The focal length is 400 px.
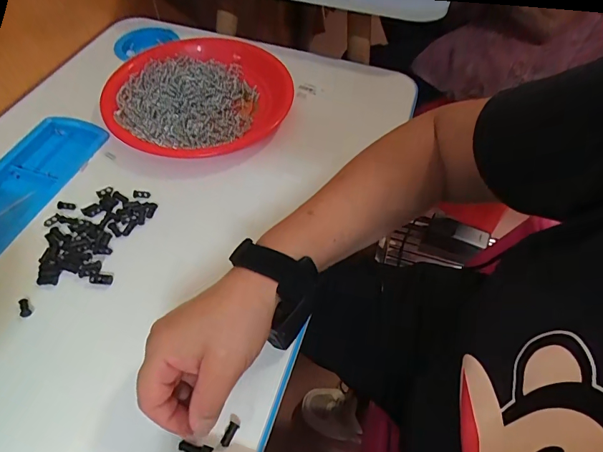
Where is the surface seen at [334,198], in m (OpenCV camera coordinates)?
(0.026, -0.022, 0.313)

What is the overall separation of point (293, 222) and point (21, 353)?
24.9cm

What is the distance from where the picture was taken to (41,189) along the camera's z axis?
44.3 centimetres

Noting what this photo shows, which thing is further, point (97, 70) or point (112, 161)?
point (97, 70)

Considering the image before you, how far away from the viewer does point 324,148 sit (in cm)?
91.5

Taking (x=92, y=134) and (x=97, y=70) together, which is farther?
(x=97, y=70)

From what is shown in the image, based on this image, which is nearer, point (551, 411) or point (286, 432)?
point (551, 411)

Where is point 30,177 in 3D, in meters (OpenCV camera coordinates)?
(-0.310, -0.055, 0.455)

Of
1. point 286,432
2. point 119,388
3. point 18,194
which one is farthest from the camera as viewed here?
point 286,432

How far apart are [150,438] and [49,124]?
1.321ft

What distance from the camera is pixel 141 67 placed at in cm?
53.5

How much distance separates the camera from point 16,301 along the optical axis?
349 millimetres

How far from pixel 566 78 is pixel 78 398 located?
426mm

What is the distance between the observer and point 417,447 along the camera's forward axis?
457 millimetres

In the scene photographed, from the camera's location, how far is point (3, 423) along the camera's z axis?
0.968 feet

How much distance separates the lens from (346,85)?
2.098 feet

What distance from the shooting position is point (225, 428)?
29.5 cm

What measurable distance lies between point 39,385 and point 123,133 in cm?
26.8

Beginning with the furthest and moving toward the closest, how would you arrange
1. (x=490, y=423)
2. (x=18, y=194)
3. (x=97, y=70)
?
(x=97, y=70)
(x=18, y=194)
(x=490, y=423)

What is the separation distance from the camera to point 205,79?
52.2 centimetres

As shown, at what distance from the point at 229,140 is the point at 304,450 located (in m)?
0.690

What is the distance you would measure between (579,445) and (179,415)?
23.6 cm

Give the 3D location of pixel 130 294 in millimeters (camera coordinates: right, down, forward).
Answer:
(-155, 62, 362)
